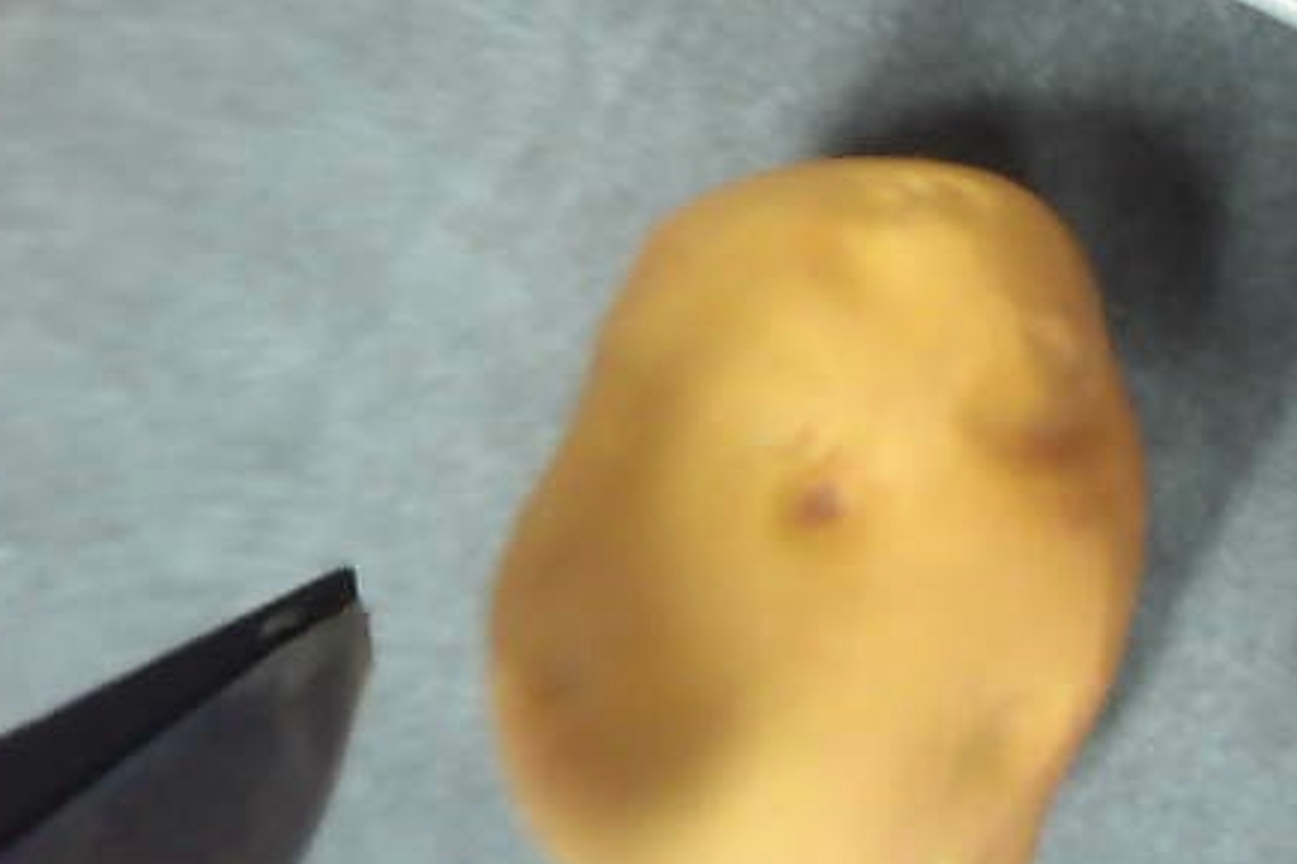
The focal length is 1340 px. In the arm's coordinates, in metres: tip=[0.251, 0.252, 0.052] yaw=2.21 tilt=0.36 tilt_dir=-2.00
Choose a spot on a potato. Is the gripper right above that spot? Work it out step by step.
Potato: at (814, 596)
Spot straight below the gripper: (841, 606)
Gap right in the image ~ 0.000 m
Gap up in the image ~ 0.005 m
Image right, in the arm's axes = (cos(yaw), sin(yaw)) = (cos(2.21), sin(2.21)) = (-0.597, 0.803)
Image up, in the arm's axes = (-sin(yaw), cos(yaw)) = (-0.803, -0.597)
Move = gap right * image right + gap up * image up = 0.000 * (-0.597, 0.803) + 0.005 * (-0.803, -0.597) = (-0.004, -0.003) m
Goal = tip + move = (0.251, 0.252) + (-0.004, -0.003) = (0.247, 0.249) m
Distance to move = sqrt((-0.004)**2 + (-0.003)**2) = 0.005 m
Lined up (within 0.02 m)? 0.005 < 0.02, so yes
